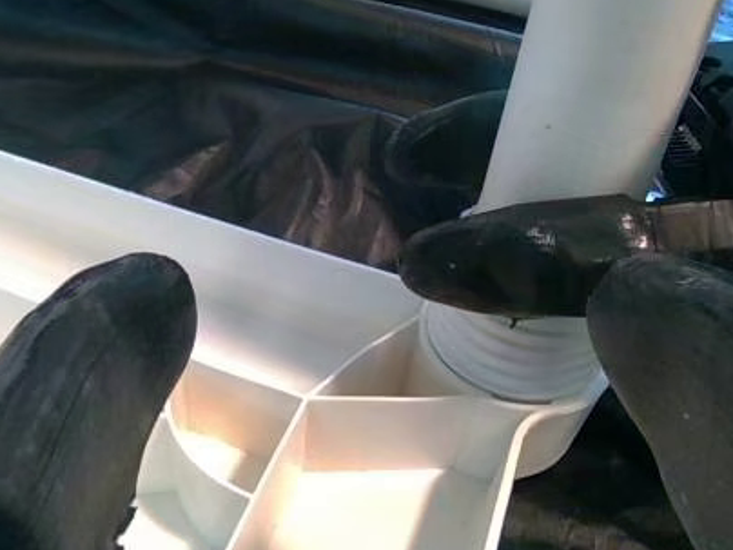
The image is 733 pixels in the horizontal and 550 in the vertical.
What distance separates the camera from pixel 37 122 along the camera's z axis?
294 millimetres

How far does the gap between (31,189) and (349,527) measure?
5.41 inches

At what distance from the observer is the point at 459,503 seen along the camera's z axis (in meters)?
0.18

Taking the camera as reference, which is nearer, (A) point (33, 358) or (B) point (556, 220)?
(A) point (33, 358)

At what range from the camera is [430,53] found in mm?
339

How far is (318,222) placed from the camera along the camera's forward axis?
0.863 ft

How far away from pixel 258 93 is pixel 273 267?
136mm

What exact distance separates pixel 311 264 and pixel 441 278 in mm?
55

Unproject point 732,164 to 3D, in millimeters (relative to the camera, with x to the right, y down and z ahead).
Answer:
(77, -23, 153)

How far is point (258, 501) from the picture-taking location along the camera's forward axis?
0.538 ft

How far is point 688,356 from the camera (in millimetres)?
81

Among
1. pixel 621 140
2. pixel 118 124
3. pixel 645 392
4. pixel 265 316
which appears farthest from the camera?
pixel 118 124

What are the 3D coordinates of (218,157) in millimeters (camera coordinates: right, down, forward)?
(-59, -47, 288)

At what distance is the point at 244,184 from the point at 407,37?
0.12m

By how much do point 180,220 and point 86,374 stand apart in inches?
5.65

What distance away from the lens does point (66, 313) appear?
0.247 feet

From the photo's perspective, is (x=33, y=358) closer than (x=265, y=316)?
Yes

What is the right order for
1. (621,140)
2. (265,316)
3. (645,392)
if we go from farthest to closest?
1. (265,316)
2. (621,140)
3. (645,392)

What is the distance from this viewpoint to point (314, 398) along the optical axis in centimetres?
17.5

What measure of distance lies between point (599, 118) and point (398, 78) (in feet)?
0.67

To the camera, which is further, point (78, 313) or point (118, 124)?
point (118, 124)

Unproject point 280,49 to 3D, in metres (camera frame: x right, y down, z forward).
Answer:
(-0.040, -0.107, 0.339)

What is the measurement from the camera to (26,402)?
64 millimetres
